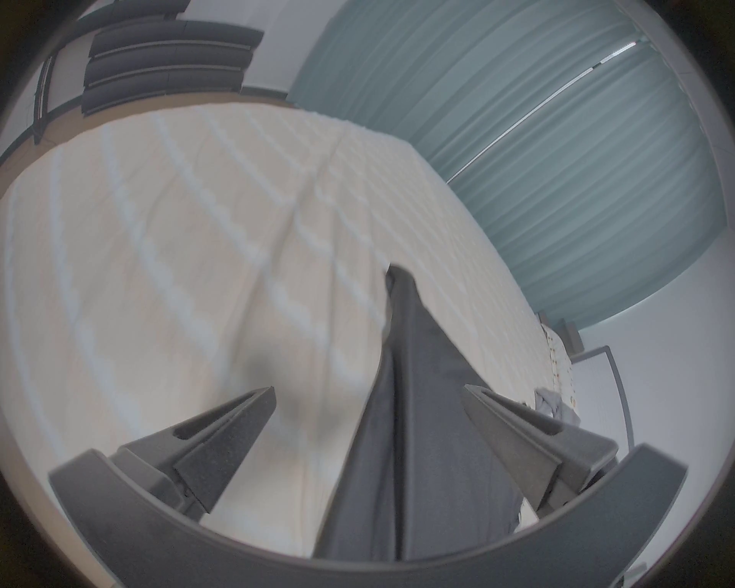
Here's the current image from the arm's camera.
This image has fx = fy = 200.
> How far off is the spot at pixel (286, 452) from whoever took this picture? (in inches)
4.3 in
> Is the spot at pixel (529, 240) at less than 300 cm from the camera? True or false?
True
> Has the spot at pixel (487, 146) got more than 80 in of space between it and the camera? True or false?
False
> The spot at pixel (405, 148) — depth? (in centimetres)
78.9 cm
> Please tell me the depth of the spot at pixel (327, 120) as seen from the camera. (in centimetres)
41.9 cm
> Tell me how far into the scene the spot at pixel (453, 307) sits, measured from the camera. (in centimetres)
33.5 cm
